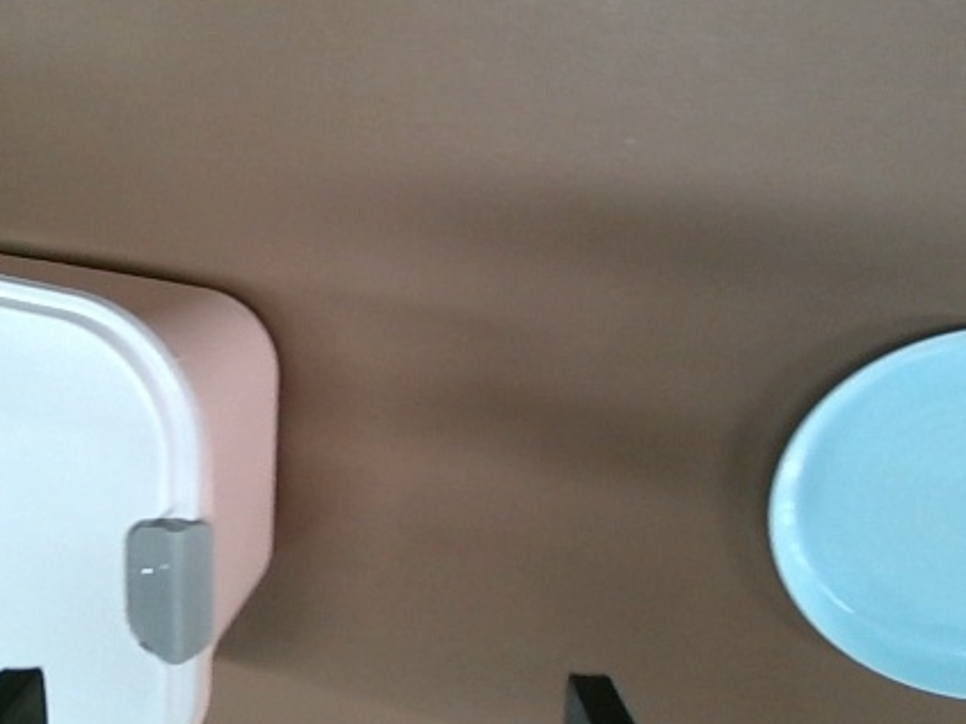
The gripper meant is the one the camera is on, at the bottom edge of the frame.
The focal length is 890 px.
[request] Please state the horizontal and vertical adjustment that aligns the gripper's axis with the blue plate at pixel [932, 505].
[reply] 0.276 meters to the right, 0.031 meters down
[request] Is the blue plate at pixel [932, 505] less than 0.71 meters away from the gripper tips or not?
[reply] Yes
